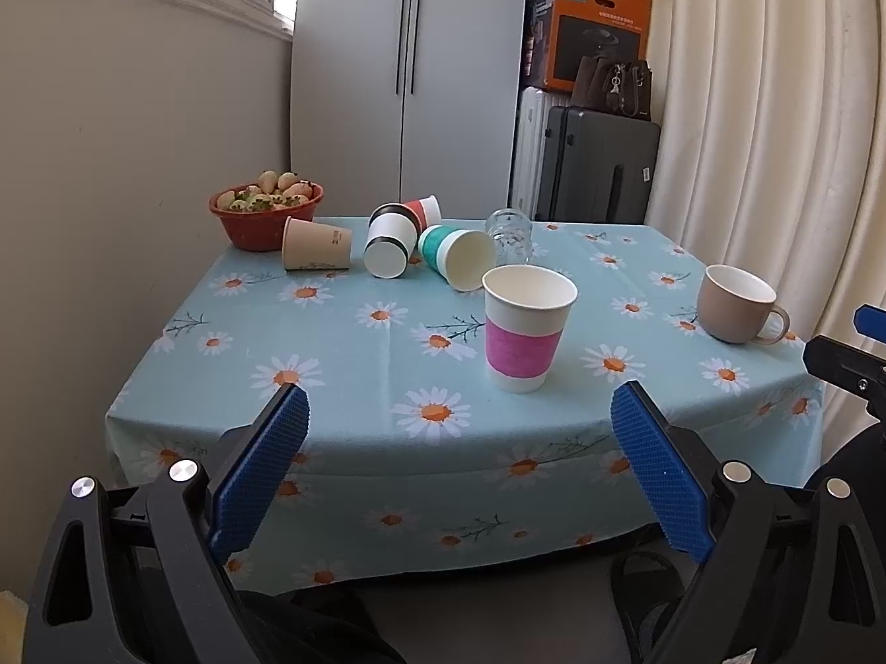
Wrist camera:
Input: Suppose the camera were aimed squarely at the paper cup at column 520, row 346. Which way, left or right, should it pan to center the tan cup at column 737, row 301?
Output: right
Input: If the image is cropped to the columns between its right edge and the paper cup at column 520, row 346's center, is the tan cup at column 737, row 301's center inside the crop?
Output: yes
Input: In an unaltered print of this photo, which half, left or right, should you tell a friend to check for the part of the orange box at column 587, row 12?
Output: right
